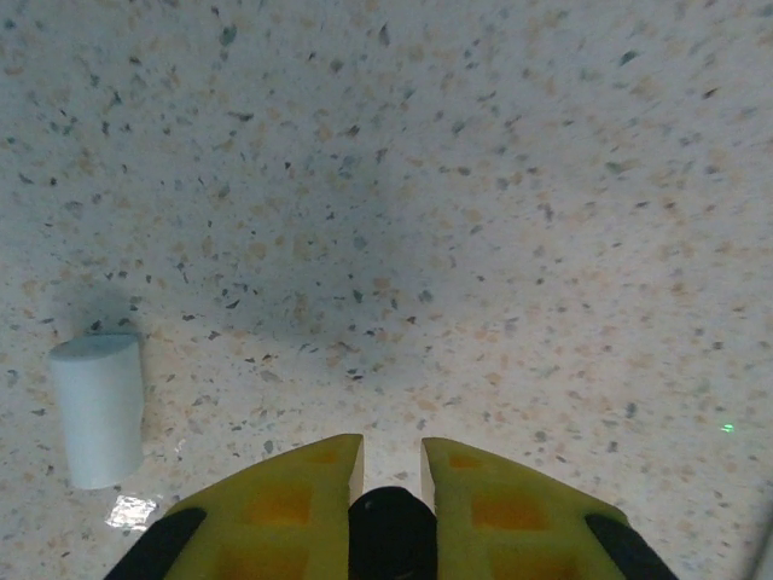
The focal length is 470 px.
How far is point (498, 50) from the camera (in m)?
0.107
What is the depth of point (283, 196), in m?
0.108
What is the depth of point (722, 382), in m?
0.132
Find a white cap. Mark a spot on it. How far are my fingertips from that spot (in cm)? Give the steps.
Where the fingertips would meet: at (392, 462), depth ≈ 9.3 cm
White cap: at (97, 410), depth ≈ 9.9 cm
Forward = object depth − fingertip depth = 9.9 − 9.3 = 0.6 cm
Right of the fingertips ≈ -6.3 cm
Down from the fingertips ≈ -0.9 cm
Straight-line distance = √(forward² + right² + down²) = √(0.6² + (-6.3)² + (-0.9)²) = 6.4 cm
